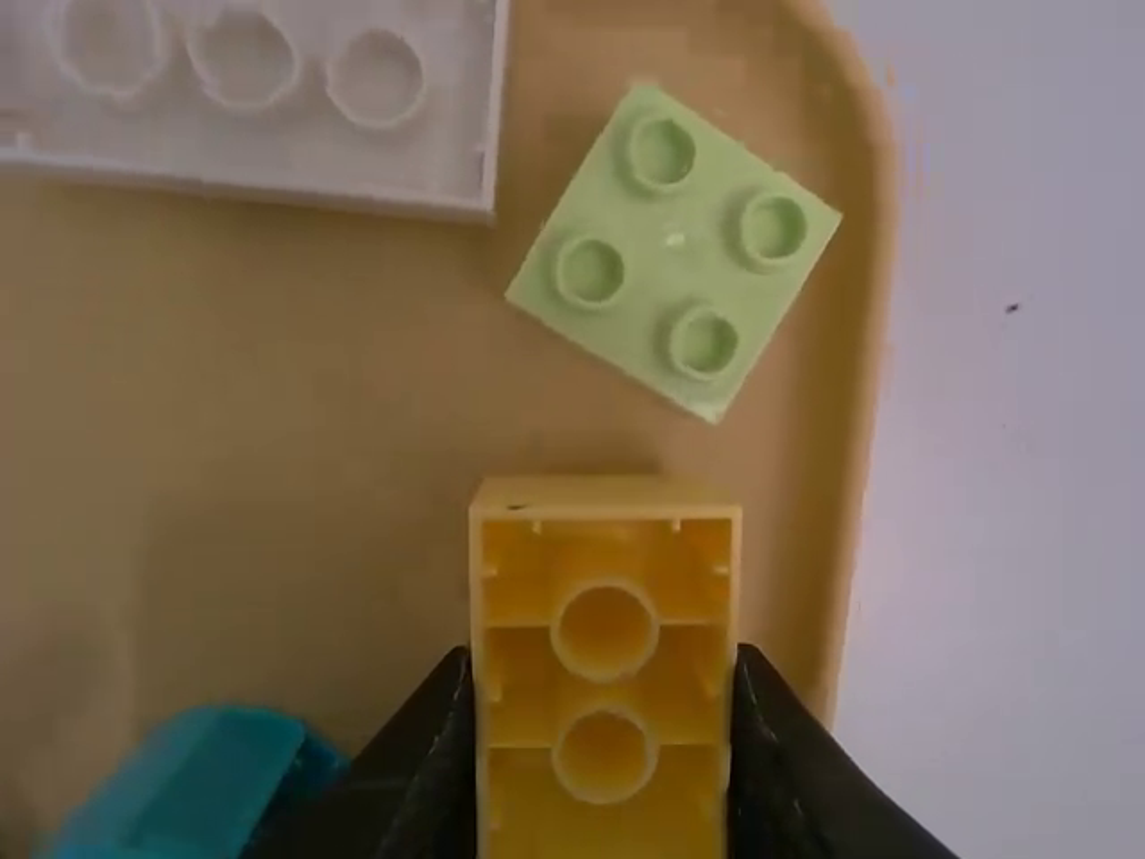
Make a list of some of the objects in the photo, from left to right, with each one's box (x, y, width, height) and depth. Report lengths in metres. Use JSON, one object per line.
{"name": "tan tray", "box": [0, 0, 895, 832], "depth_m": 0.103}
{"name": "white toy brick", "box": [0, 0, 510, 222], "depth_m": 0.090}
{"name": "light green toy brick", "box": [506, 86, 335, 336], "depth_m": 0.088}

